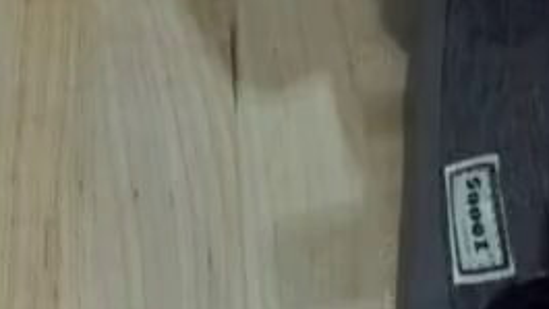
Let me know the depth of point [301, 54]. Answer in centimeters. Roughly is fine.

I'd estimate 28 cm.

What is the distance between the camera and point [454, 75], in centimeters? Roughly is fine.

Point [454, 75] sits about 24 cm away.

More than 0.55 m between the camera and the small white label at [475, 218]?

no

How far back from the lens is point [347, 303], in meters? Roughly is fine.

It's 0.25 m away.

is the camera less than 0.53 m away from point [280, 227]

yes

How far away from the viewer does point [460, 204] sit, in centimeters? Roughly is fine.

23 cm or so.

